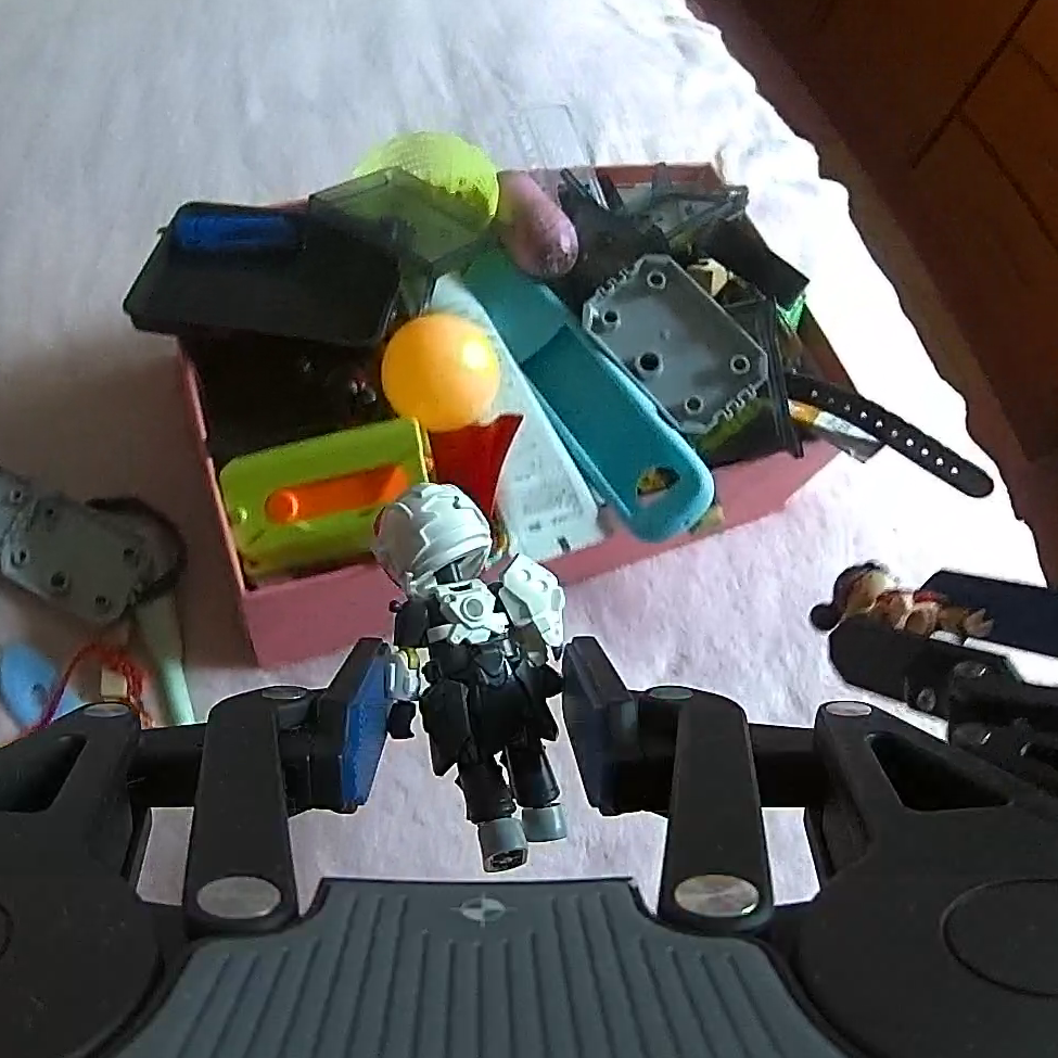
Drag the pink box at pixel (315, 614) horizontally toward the nearest side edge of the frame. Which of its sides is at the back, left or right?
right
If the image centre were the origin and the x-axis pointed left, would the pink box at pixel (315, 614)'s x value be negative or positive?
positive
